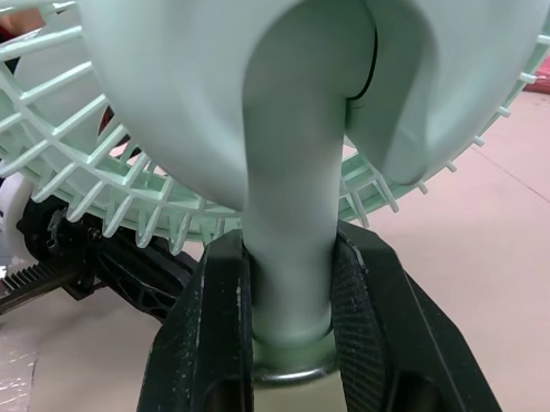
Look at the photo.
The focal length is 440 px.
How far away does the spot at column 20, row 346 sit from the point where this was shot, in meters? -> 0.208 m
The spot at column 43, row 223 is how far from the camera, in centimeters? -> 18.7 cm
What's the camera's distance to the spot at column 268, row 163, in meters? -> 0.067 m
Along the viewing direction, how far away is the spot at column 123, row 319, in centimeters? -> 22.5 cm
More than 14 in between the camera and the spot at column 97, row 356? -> no
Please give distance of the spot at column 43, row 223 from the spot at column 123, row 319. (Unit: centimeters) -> 6.8 cm
